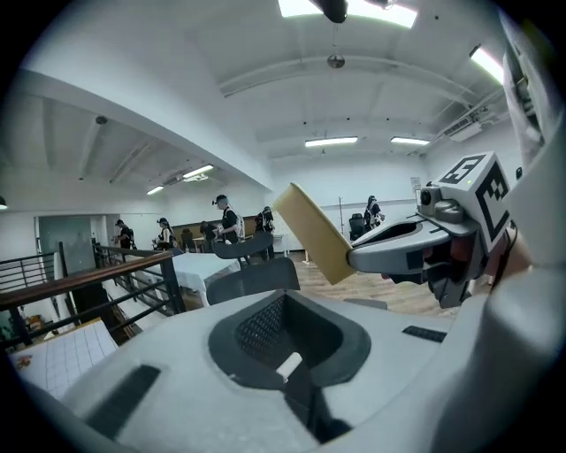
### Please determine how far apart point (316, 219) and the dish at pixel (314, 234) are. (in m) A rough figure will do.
0.02 m

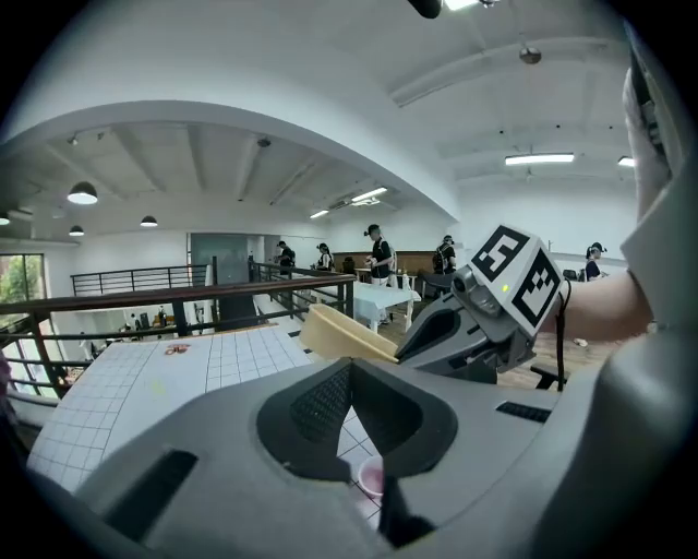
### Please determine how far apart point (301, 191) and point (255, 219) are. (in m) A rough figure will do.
1.99 m

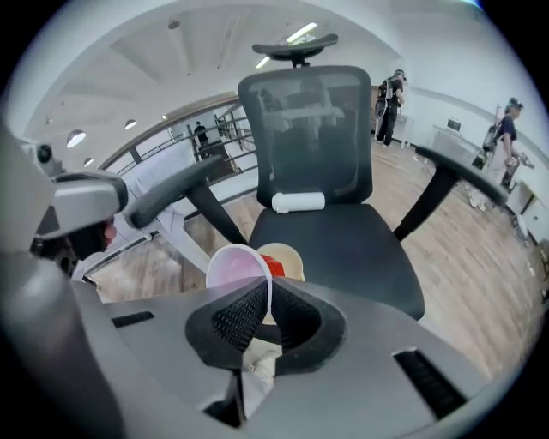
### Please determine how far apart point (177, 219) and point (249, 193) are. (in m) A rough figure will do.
1.27 m

